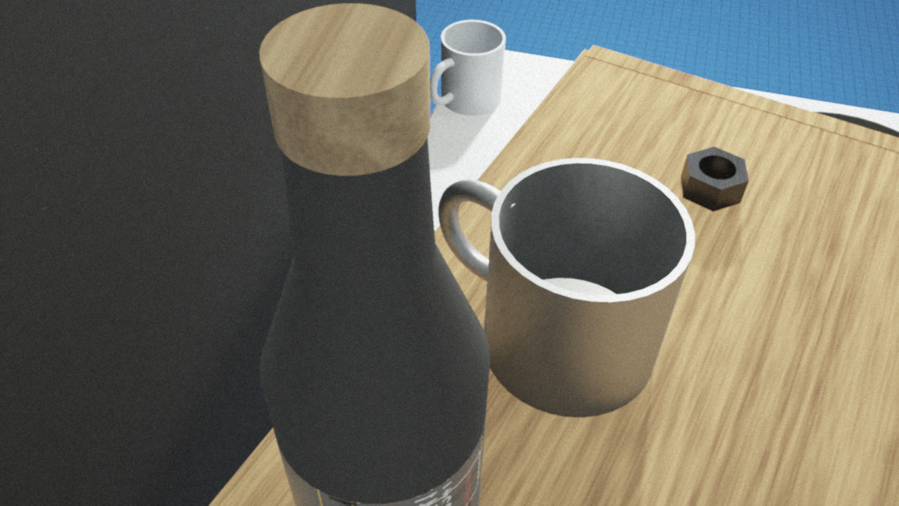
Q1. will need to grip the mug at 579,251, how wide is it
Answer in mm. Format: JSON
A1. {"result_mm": 87}

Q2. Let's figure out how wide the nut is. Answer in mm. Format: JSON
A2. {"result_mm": 35}

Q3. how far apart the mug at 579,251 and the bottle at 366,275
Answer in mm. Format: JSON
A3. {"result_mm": 243}

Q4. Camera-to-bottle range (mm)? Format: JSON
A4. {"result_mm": 164}

